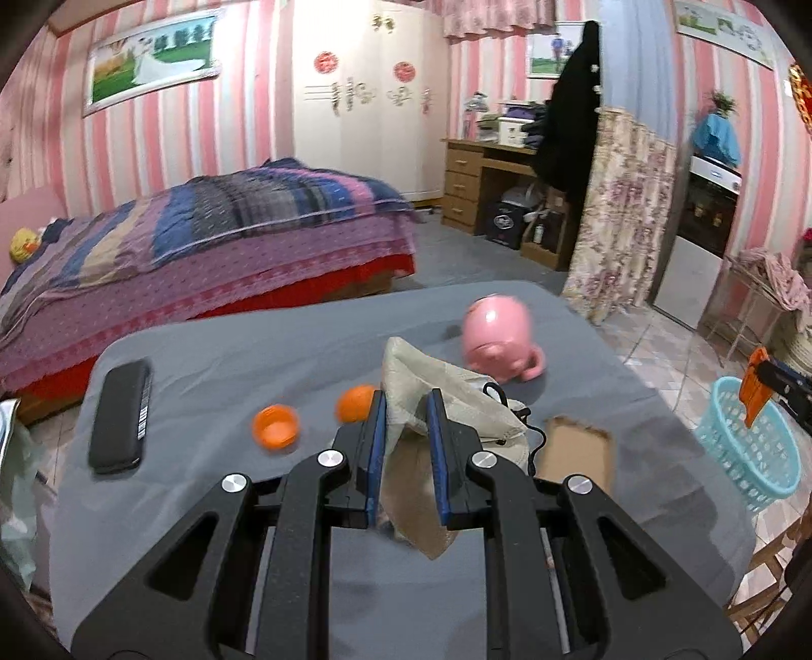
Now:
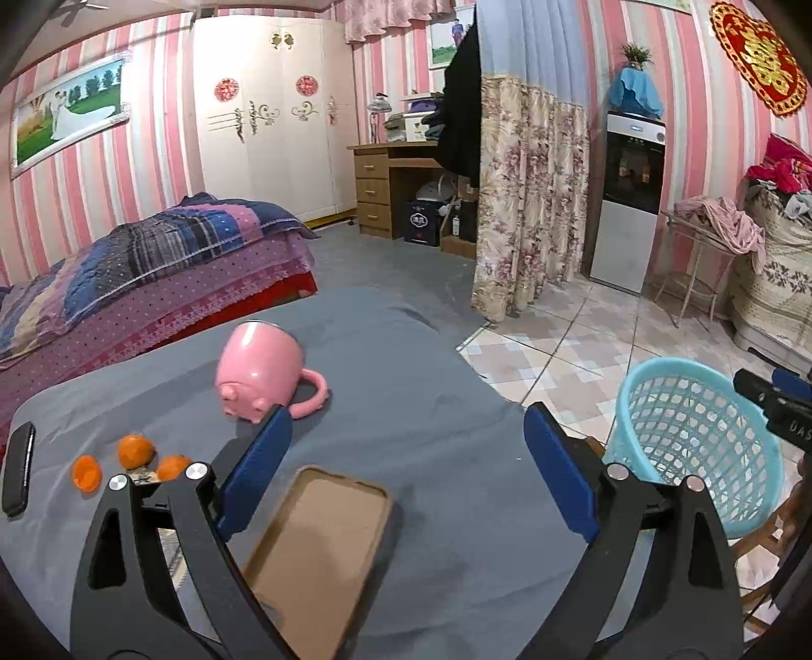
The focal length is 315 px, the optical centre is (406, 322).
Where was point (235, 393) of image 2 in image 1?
[501, 353]
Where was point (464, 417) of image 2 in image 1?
[632, 392]
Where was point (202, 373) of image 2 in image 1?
[415, 333]
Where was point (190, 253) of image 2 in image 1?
[301, 214]
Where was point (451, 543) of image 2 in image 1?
[644, 470]
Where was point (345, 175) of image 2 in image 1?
[432, 165]
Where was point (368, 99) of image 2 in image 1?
[462, 95]
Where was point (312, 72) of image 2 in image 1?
[411, 59]
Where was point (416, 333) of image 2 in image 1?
[585, 328]
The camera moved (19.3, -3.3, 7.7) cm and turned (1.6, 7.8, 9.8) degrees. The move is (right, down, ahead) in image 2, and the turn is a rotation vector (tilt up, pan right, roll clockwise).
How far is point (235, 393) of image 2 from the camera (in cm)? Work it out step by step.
Same point in image 1: (501, 353)
Lens distortion: too large to triangulate
Depth by eye: about 22.4 cm
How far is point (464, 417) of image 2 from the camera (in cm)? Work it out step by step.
Same point in image 1: (632, 392)
Lens distortion: too large to triangulate
Depth by eye: about 26.0 cm
